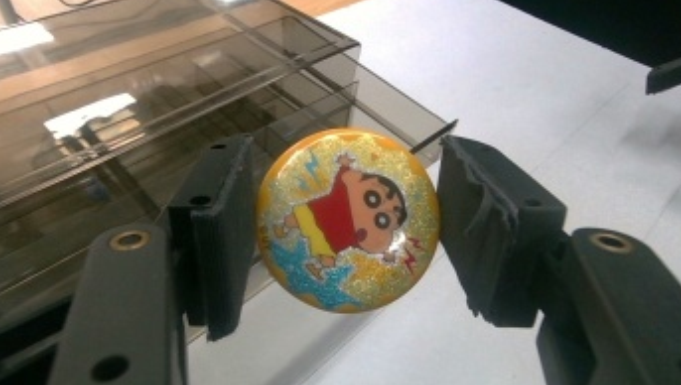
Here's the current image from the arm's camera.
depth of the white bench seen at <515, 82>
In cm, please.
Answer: Around 46.4 centimeters
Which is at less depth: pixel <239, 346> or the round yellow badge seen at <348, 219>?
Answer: The round yellow badge seen at <348, 219>
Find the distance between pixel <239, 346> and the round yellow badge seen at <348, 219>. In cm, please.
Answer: Around 16.9 centimeters
